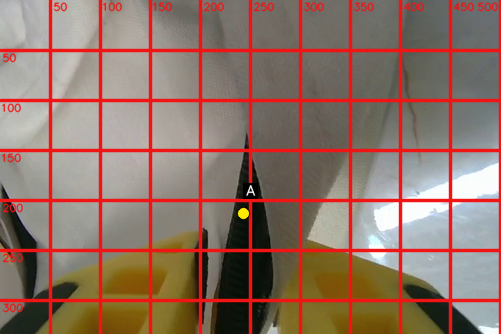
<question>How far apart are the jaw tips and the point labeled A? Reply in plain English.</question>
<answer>The point labeled A is located 0.020 m from the end effector's fingertips.</answer>
